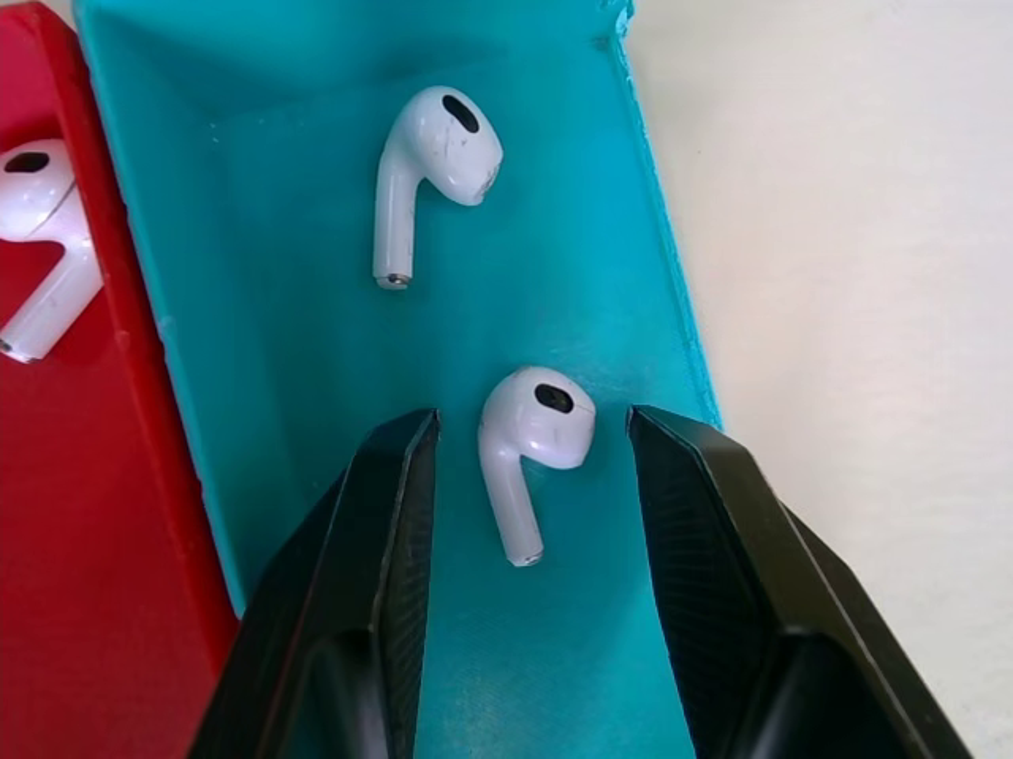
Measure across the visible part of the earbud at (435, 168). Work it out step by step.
True span: about 3.3 cm
Opposite edges: (378, 283), (470, 99)
Span in pixels = sqrt((470 - 378)^2 + (283 - 99)^2) = 206 px
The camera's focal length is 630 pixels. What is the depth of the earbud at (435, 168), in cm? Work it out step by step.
Depth = focal length * true span / span in pixels = 630 * 3.3 / 206 = 10.1 cm
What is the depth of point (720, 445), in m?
0.075
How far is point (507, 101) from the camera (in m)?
0.110
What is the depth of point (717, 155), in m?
0.117
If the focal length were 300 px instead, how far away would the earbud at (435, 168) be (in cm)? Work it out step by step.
Depth = focal length * true span / span in pixels = 300 * 3.3 / 206 = 4.8 cm
